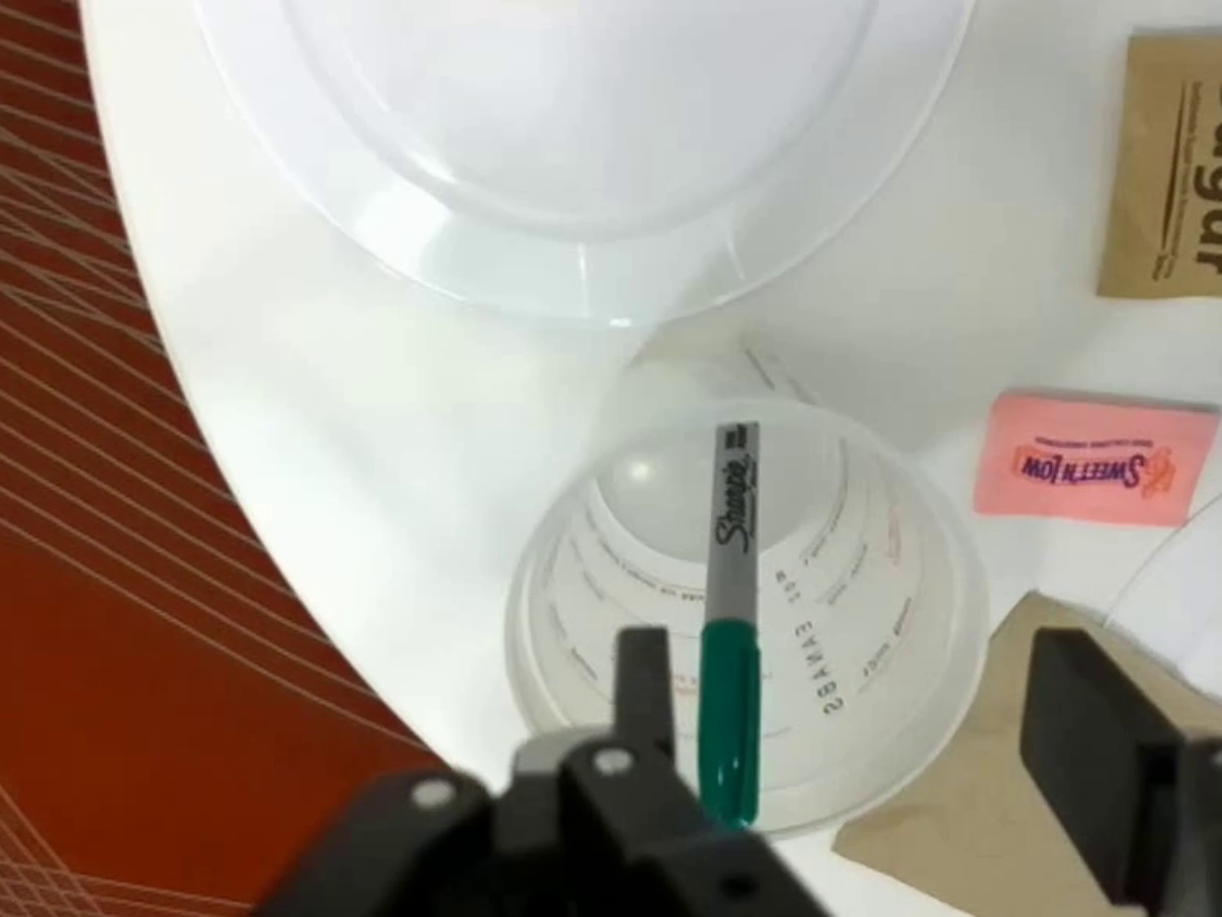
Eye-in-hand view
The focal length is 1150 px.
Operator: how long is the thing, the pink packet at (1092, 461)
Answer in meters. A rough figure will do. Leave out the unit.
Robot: 0.06
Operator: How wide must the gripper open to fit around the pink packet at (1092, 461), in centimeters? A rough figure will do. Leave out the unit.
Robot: 3
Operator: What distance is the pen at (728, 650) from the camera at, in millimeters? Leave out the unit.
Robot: 246
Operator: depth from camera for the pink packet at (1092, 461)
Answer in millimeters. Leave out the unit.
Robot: 322
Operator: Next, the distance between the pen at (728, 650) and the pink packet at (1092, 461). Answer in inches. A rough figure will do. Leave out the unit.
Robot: 6
